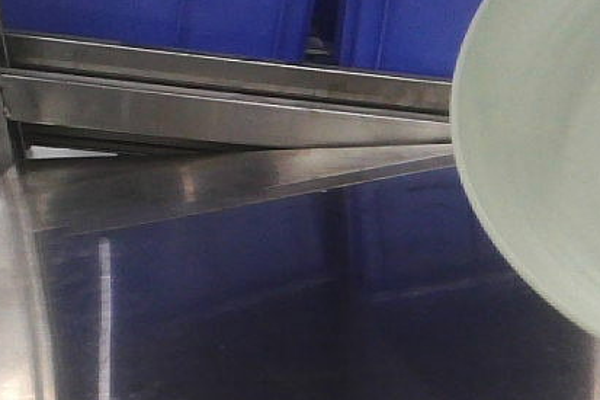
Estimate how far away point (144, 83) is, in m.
0.655
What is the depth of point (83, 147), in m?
0.710
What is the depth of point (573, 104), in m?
0.274
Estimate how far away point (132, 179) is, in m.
0.647
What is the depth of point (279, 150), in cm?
65.3
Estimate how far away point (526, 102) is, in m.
0.279
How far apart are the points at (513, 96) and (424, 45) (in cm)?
44.9
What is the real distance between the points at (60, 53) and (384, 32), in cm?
30.2
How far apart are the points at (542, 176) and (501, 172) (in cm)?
1.5
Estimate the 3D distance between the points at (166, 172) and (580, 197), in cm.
45.9
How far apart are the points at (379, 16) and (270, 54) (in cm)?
13.0
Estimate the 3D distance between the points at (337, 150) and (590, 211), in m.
0.418
